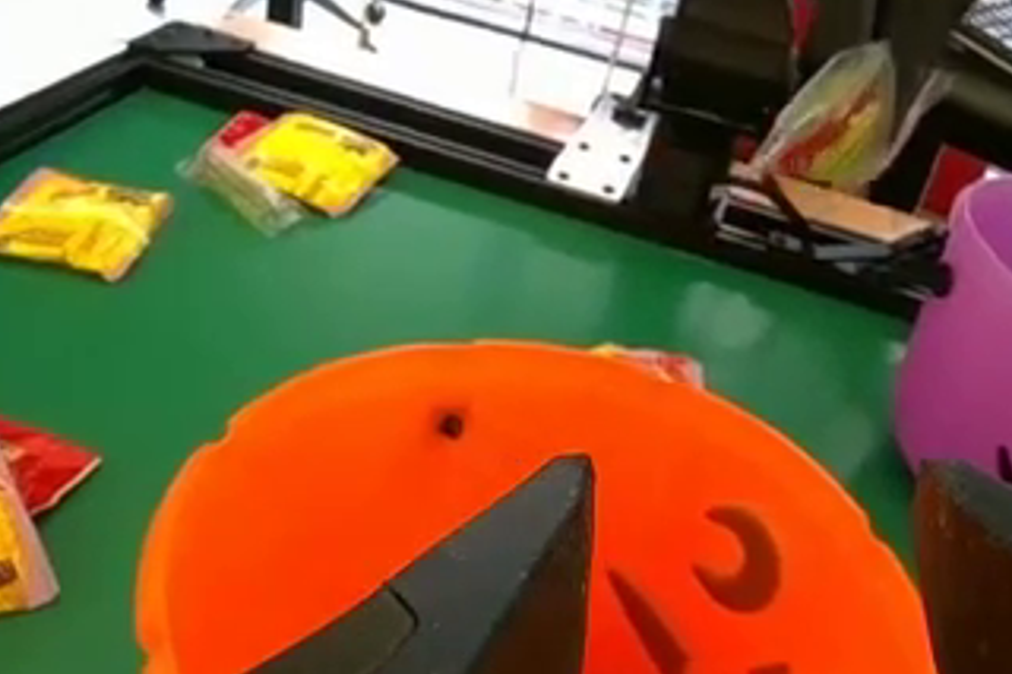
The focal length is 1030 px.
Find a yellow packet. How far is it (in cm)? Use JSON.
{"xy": [71, 223], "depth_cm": 51.2}
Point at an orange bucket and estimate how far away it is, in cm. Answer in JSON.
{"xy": [760, 653], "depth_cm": 29.6}
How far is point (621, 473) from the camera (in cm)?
30.8
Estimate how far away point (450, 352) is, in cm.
28.8
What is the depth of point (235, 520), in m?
0.239
